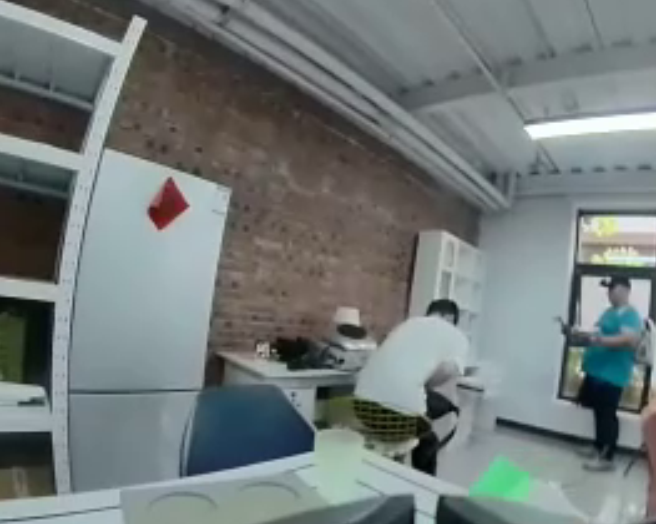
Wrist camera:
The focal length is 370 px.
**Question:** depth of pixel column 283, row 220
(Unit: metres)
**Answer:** 2.601 metres

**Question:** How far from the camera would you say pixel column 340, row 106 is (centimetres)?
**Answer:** 272.4 centimetres

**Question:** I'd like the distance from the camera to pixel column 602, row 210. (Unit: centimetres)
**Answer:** 351.6 centimetres

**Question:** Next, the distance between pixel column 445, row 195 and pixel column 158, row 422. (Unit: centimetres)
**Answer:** 344.0 centimetres

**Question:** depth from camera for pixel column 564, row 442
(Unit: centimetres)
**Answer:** 306.7 centimetres

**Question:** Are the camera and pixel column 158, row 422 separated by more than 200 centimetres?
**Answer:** nope

